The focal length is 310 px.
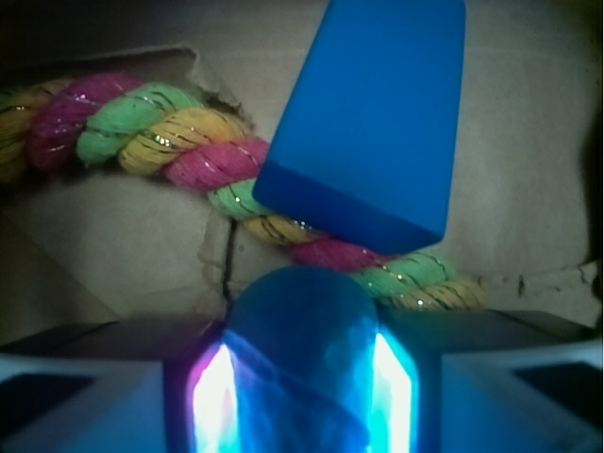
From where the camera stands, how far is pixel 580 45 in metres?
0.081

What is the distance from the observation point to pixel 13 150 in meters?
0.054

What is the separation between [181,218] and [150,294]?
0.019m

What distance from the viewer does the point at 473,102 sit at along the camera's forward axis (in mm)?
79

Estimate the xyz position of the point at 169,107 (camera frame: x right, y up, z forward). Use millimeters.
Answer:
(-22, 23, 57)

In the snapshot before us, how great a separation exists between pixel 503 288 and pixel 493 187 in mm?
27

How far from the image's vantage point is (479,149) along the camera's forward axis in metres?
0.079

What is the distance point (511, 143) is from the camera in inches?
3.13

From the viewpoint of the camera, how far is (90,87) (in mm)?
54

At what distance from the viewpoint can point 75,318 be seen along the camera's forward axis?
2.78 inches

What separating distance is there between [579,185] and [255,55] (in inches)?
3.80

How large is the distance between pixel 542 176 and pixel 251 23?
87 millimetres

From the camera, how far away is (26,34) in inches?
2.67

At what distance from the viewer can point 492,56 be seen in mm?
79

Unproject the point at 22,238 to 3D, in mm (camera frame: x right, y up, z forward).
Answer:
(-63, -2, 70)

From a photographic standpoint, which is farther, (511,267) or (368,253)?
(511,267)

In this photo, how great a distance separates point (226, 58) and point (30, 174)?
0.054 meters

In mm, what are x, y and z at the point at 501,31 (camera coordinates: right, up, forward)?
(59, 55, 79)

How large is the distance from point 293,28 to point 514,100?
2.45 inches

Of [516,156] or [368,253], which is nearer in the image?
[368,253]
